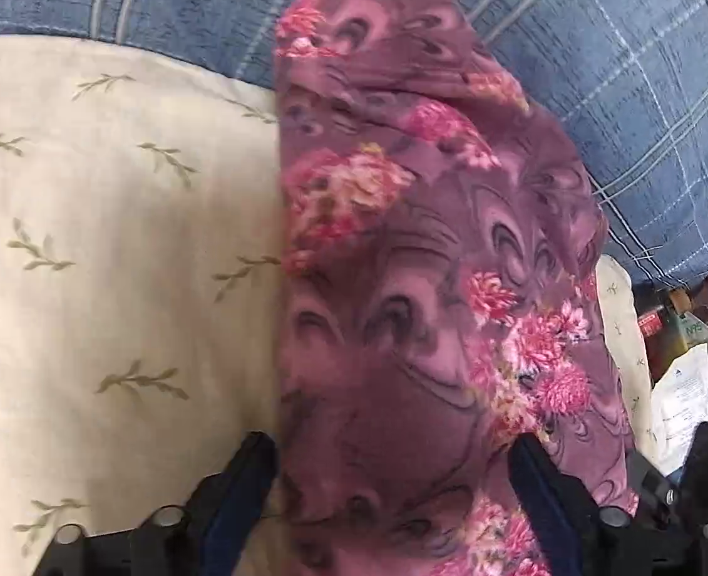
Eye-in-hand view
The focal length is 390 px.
- Tell me the distance between the camera and the spot at column 482, row 15.
- 0.145 m
- Is the spot at column 622, row 66 more than 0.1 m from where the picture was taken? Write 1 for yes and 0 for no.
- 1
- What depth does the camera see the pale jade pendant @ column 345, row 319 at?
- not in the image
- Estimate depth: the blue plaid bedding @ column 662, row 84.
- 0.166 m
